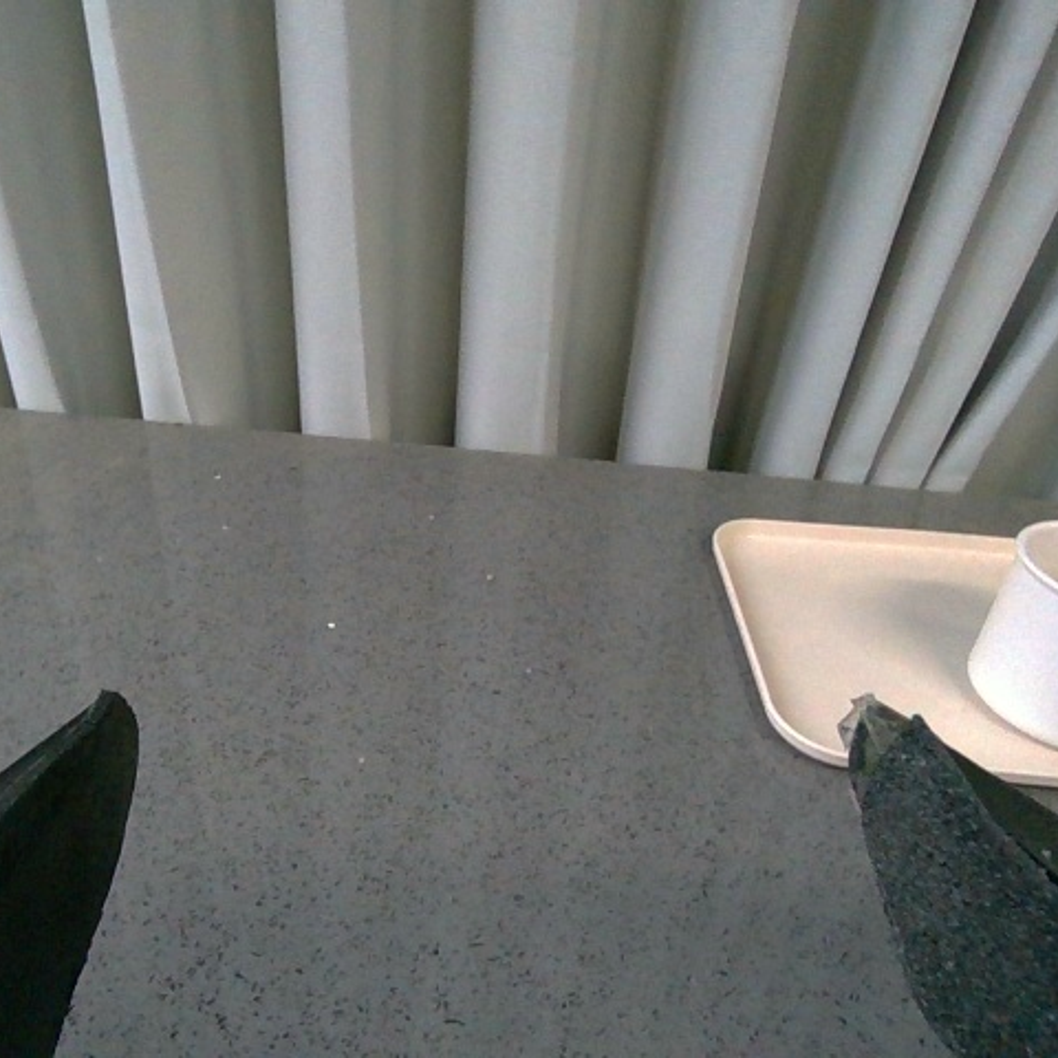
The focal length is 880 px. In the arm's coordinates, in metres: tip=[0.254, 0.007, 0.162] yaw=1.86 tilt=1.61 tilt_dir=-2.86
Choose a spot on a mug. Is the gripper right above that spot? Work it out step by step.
Mug: pixel (1052, 631)
Where the gripper would land: below the picture
Gap right in the picture ≈ 0.291 m
Gap up in the picture ≈ 0.250 m
Picture right, in the arm's axes = (cos(yaw), sin(yaw)) = (cos(1.86), sin(1.86)) = (-0.285, 0.958)
Picture up, in the arm's axes = (-sin(yaw), cos(yaw)) = (-0.958, -0.285)
Move = gap right · picture right + gap up · picture up = 0.291 · (-0.285, 0.958) + 0.250 · (-0.958, -0.285) = (-0.322, 0.208) m
Target = tip + move = (0.254, 0.007) + (-0.322, 0.208) = (-0.068, 0.215) m
Distance to move = √((-0.322)² + 0.208²) = 0.383 m
Lined up (within 0.02 m)? 0.383 ≥ 0.02, so no
